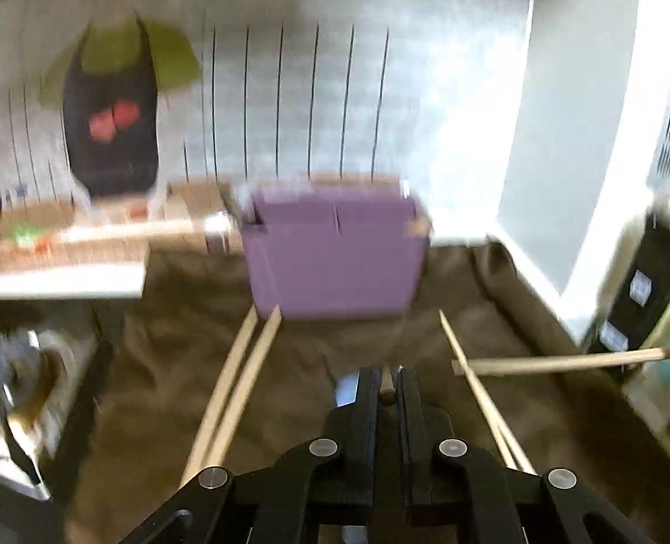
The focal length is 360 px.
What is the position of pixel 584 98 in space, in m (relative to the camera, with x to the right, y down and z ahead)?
(0.246, -0.184, 0.266)

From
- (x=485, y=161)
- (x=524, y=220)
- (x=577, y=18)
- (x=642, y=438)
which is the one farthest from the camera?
(x=485, y=161)

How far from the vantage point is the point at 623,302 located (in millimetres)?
261

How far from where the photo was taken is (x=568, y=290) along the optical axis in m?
0.325

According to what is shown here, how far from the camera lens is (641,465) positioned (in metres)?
0.178

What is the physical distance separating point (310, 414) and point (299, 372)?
4.7 cm

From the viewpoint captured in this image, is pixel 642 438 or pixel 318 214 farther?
pixel 318 214

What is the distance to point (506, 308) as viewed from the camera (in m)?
0.361

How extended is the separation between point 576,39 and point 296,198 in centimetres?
36.7

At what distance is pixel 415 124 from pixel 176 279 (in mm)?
358

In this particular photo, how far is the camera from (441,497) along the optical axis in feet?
0.190

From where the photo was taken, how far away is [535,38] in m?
0.329

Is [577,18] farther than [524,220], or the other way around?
[524,220]

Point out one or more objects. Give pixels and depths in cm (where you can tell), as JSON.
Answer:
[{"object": "purple box", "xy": [335, 264], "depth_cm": 35.2}, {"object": "chopstick", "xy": [385, 392]}, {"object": "brown cloth", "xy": [164, 356], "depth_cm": 31.7}]

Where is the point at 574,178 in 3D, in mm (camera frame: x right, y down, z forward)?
(245, -102, 301)

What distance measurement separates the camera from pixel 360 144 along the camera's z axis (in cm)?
42.8

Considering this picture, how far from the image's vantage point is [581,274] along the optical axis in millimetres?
313

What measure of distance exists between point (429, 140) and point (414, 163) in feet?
0.120
